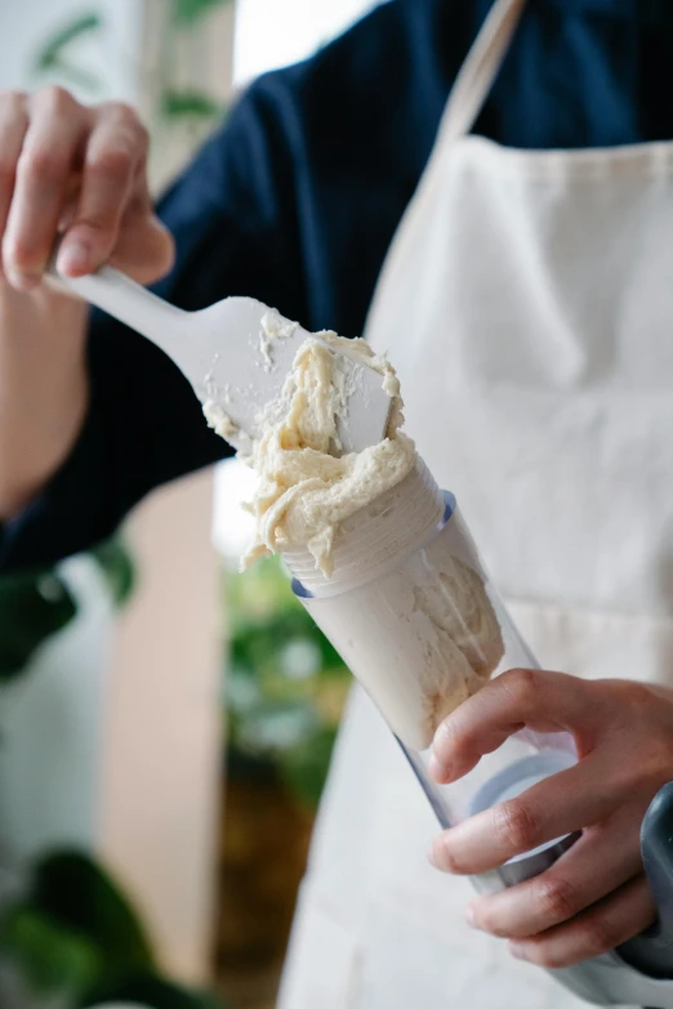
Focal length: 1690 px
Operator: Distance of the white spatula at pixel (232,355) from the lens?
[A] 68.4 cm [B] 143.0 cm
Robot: A
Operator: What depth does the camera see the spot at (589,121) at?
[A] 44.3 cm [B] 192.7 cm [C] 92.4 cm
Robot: C
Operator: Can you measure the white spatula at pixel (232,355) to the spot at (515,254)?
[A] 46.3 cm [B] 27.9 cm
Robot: B
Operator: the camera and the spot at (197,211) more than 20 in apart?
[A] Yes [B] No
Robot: A
